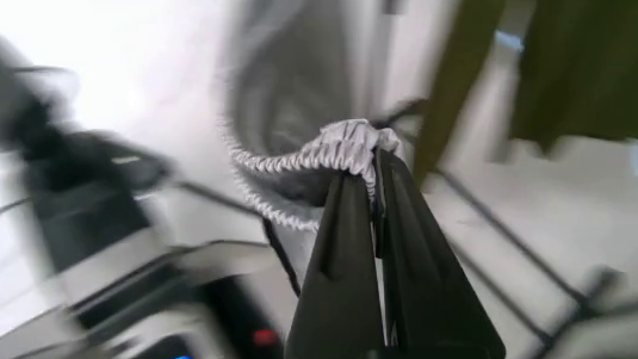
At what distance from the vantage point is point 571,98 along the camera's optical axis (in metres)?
0.492

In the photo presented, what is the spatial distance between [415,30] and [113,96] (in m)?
1.079

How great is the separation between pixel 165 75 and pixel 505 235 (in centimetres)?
119.2

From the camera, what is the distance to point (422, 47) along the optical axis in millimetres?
1372

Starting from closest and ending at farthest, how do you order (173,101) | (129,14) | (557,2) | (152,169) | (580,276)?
1. (557,2)
2. (580,276)
3. (152,169)
4. (173,101)
5. (129,14)

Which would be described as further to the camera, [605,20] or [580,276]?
[580,276]

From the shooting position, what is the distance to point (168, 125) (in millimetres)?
1230

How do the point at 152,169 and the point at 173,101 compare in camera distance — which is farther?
the point at 173,101

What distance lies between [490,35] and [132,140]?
42.56 inches

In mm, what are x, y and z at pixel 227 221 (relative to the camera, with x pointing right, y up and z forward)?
(-249, -112, 1067)

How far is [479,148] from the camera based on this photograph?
3.794 ft

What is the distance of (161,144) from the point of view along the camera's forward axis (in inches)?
46.77

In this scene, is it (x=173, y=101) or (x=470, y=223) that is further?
(x=173, y=101)

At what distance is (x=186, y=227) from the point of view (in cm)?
105.2

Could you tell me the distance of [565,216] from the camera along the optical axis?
1.037 m

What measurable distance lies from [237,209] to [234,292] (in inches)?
13.75

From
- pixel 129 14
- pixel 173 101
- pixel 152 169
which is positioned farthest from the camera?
pixel 129 14

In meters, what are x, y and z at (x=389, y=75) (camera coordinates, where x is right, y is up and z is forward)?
(0.243, 0.359, 1.317)

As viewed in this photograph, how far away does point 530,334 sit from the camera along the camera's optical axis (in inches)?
35.45

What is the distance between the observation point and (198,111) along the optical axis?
4.139ft

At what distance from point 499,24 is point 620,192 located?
3.073 ft

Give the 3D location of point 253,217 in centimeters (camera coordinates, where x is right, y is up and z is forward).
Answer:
(-17.9, -10.3, 107.6)

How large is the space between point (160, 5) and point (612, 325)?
180.9 centimetres
